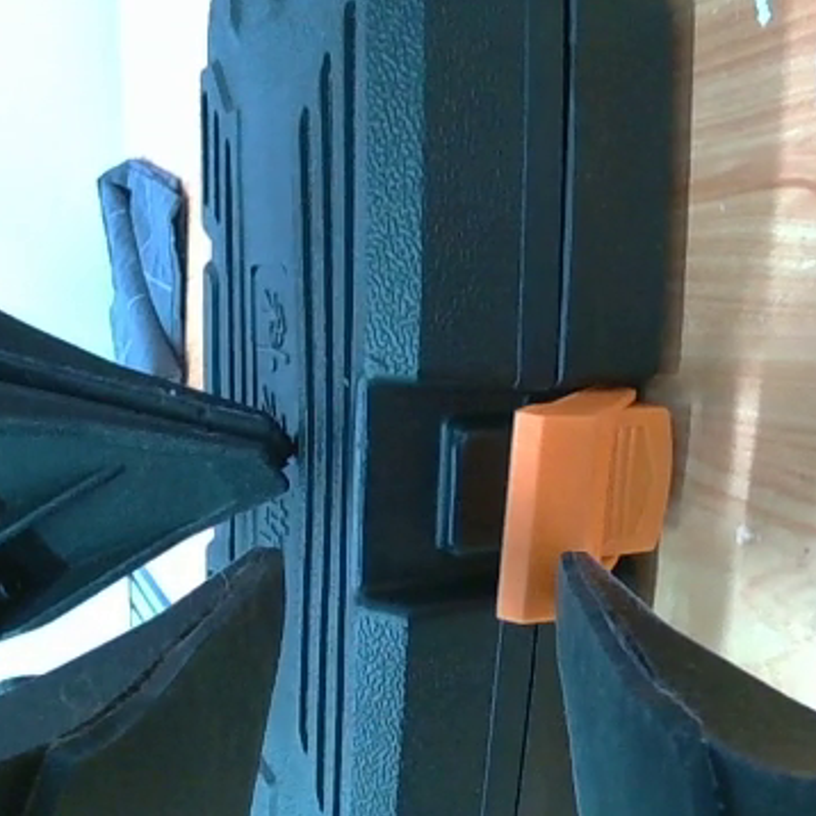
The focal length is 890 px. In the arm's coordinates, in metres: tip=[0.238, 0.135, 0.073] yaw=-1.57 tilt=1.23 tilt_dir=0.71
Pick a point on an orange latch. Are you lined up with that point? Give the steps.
Orange latch: at (591, 450)
Going straight down, the gripper lands at: (520, 560)
Offset right in the image ≈ 0.005 m
Offset up in the image ≈ 0.020 m
Image right, in the arm's axes = (cos(yaw), sin(yaw)) = (cos(-1.57), sin(-1.57)) = (0.001, -1.000)
Image up, in the arm's axes = (-sin(yaw), cos(yaw)) = (1.000, 0.001)
Move = offset right × image right + offset up × image up = 0.005 × (0.001, -1.000) + 0.020 × (1.000, 0.001) = (0.020, -0.005) m
Target = tip + move = (0.238, 0.135) + (0.020, -0.005) = (0.258, 0.130) m
Length of the move = √(0.020² + (-0.005)²) = 0.021 m
Lined up (within 0.02 m)? 0.021 ≥ 0.02, so no
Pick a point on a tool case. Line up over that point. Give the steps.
Tool case: at (434, 101)
Going straight down, the gripper lands at: (520, 560)
Offset right in the image ≈ -0.003 m
Offset up in the image ≈ 0.079 m
Image right, in the arm's axes = (cos(yaw), sin(yaw)) = (cos(-1.57), sin(-1.57)) = (0.001, -1.000)
Image up, in the arm's axes = (-sin(yaw), cos(yaw)) = (1.000, 0.001)
Move = offset right × image right + offset up × image up = -0.003 × (0.001, -1.000) + 0.079 × (1.000, 0.001) = (0.079, 0.003) m
Target = tip + move = (0.238, 0.135) + (0.079, 0.003) = (0.317, 0.138) m
Length of the move = √(0.079² + 0.003²) = 0.079 m
Lined up before the move (within 0.02 m)? 0.079 ≥ 0.02, so no
